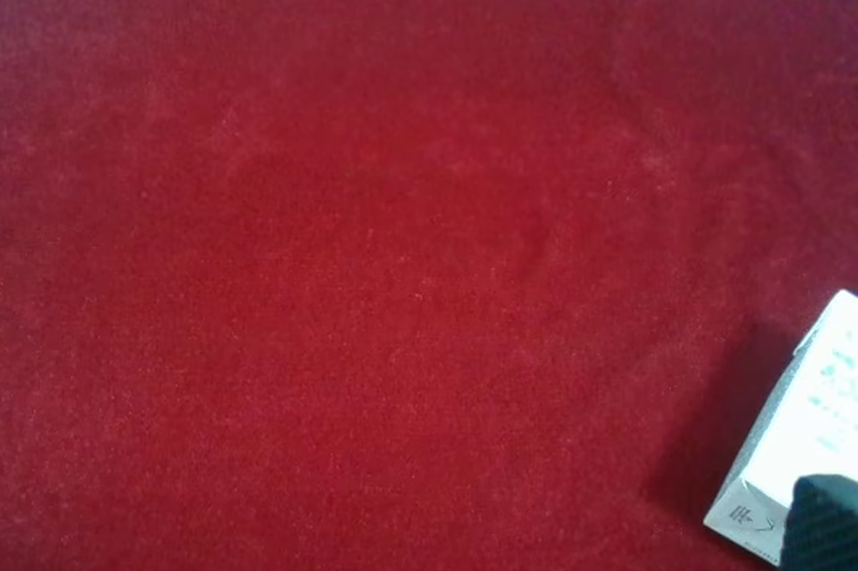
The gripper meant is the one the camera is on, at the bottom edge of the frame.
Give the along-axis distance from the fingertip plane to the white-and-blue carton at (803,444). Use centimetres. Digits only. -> 21.8
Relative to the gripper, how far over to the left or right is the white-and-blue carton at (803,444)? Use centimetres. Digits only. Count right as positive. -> 16.8
